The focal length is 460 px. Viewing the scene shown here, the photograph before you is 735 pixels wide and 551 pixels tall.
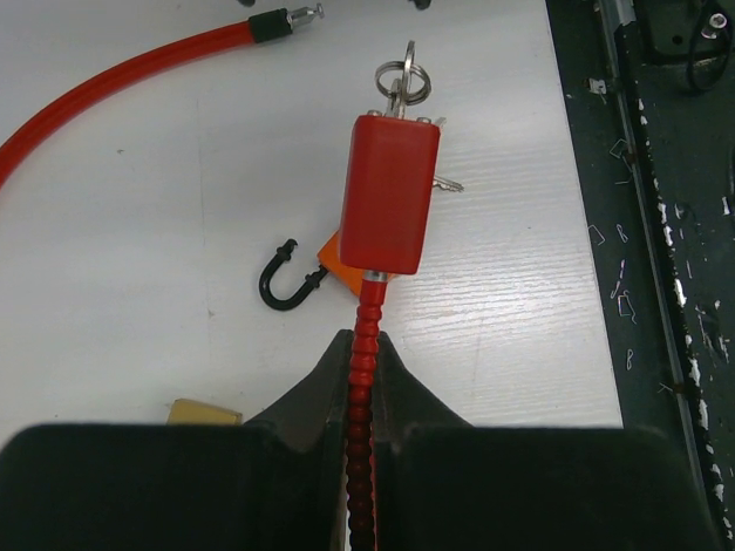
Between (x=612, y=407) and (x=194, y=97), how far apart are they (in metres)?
0.328

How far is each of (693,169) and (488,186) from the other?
125 mm

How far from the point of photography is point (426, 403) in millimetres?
87

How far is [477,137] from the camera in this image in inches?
11.38

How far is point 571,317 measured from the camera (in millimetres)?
268

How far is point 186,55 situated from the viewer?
0.307 m

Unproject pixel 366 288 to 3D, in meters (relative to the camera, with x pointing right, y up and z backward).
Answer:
(0.000, -0.003, -0.096)

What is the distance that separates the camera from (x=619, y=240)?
0.289 metres

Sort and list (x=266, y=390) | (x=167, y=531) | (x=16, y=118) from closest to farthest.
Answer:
(x=167, y=531) < (x=266, y=390) < (x=16, y=118)

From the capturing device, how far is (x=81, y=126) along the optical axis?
312 mm

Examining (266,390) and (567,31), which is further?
(567,31)

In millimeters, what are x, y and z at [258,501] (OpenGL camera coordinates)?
(-8, -16, -33)

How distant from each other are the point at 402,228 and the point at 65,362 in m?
0.287

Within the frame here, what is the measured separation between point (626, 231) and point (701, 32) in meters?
0.128

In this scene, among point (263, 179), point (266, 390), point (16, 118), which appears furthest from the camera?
point (16, 118)

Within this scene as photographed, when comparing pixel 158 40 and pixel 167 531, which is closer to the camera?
pixel 167 531

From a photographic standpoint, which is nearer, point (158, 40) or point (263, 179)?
point (263, 179)

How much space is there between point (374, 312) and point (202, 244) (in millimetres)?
225

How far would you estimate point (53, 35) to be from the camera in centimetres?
32.5

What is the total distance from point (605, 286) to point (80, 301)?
33.6cm

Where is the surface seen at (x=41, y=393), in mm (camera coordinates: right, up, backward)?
(-206, -75, -285)

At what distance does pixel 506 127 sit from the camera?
289 mm

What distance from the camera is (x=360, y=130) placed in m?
0.089
